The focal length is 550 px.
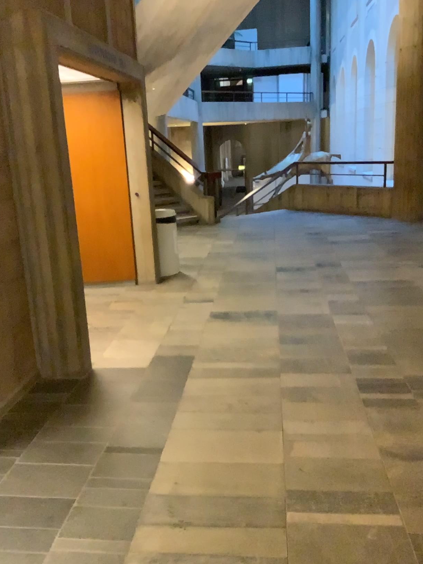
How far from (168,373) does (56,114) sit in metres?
1.77

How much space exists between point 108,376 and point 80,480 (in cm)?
116

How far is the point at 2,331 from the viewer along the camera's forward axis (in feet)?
10.6

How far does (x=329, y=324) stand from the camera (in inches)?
176

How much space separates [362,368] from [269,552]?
179 cm

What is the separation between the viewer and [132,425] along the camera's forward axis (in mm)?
3020

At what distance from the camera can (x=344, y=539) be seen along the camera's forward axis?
210 cm

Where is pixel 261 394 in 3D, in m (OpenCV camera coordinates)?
(0.30, 0.67, 3.33)

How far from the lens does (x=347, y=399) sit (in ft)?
10.5

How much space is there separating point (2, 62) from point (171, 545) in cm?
279

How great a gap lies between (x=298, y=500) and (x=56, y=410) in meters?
1.55

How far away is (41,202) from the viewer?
11.1 feet

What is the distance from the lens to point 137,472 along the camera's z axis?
8.51 feet

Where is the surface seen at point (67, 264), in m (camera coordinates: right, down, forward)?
(-0.92, -0.11, 3.54)

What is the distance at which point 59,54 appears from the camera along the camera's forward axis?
3648 millimetres

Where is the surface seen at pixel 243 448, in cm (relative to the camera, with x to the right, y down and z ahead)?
(16, 82, 276)

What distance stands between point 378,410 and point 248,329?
153 centimetres

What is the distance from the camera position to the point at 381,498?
7.63ft
